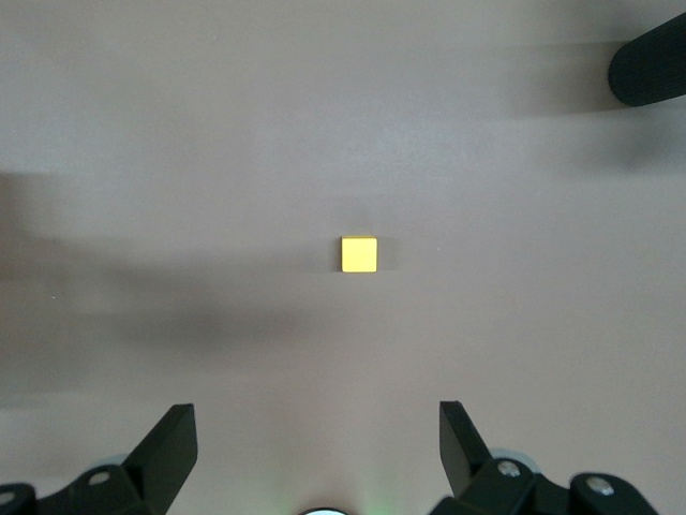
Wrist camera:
Tell me if the yellow block is wider than 0.086 metres. Yes or no?
Answer:
No
